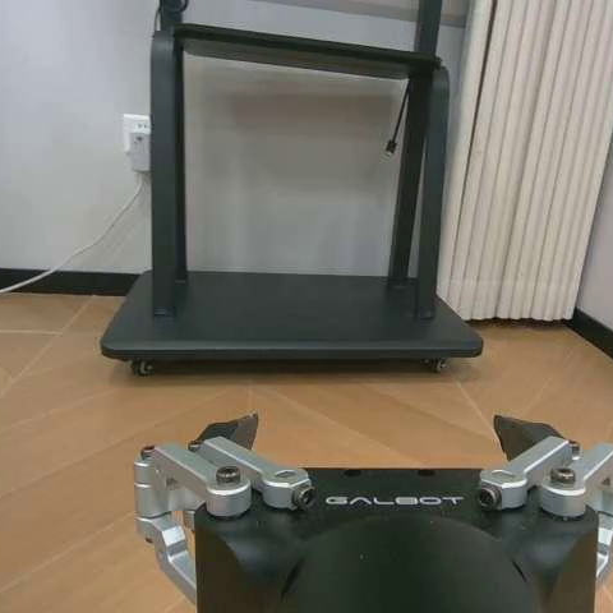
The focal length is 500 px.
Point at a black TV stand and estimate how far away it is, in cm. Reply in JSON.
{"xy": [178, 313], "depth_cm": 97.1}
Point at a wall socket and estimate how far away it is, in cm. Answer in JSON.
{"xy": [138, 124], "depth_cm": 112.9}
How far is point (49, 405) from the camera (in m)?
0.793
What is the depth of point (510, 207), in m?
1.183
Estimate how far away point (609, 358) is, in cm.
118.5
